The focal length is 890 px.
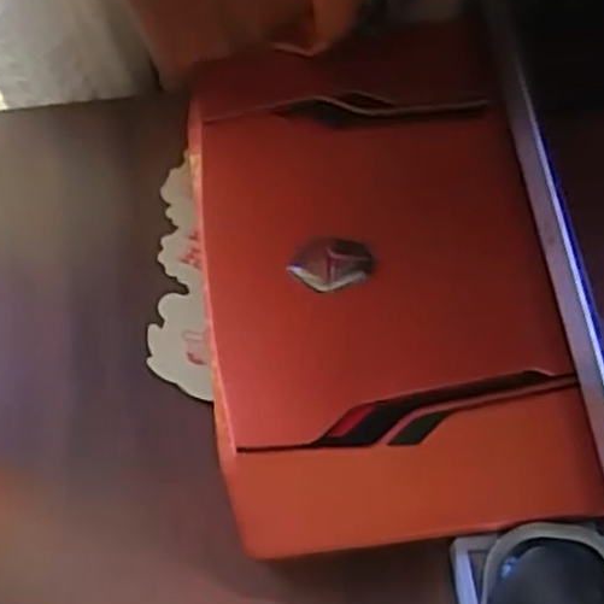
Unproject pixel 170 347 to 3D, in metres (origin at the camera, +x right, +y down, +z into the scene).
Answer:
(-0.093, 0.033, 0.621)

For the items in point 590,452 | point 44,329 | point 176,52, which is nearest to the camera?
point 590,452

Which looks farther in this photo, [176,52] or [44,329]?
[176,52]

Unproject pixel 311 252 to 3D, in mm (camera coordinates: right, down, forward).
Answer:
(6, -33, 625)

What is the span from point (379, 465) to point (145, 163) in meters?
0.305

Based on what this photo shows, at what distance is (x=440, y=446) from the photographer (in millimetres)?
548

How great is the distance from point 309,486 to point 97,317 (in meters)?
0.200

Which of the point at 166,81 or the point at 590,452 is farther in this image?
the point at 166,81

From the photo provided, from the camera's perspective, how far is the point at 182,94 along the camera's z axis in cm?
72.1

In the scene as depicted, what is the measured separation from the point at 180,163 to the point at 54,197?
0.322 feet

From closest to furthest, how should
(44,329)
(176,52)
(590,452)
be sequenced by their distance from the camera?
1. (590,452)
2. (44,329)
3. (176,52)

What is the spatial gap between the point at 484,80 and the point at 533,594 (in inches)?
15.69

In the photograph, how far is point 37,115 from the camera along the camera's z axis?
0.718 metres

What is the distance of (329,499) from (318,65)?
34.9 centimetres

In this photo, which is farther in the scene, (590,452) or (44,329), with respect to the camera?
(44,329)

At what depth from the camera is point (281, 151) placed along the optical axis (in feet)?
2.204

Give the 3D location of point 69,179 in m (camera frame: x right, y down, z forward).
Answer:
(-0.178, -0.092, 0.684)

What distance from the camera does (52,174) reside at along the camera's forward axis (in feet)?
2.247

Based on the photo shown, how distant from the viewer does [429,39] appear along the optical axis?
2.304 ft

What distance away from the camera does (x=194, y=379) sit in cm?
61.0

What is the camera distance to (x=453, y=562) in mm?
545

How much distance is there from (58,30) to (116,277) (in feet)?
0.635

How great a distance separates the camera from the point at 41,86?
29.76 inches
